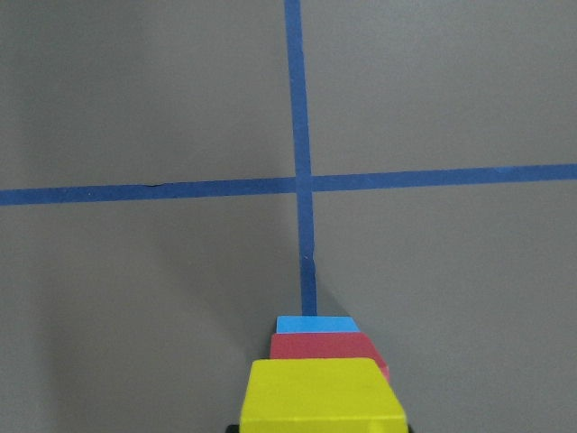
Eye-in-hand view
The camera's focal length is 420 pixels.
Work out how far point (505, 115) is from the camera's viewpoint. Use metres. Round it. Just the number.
0.26
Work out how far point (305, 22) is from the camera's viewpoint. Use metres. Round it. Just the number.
0.26
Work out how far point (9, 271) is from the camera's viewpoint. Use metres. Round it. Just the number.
0.27
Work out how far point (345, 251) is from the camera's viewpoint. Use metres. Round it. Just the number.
0.27
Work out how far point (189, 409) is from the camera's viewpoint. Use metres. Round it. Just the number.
0.28
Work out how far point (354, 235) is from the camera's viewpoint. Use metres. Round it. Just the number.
0.27
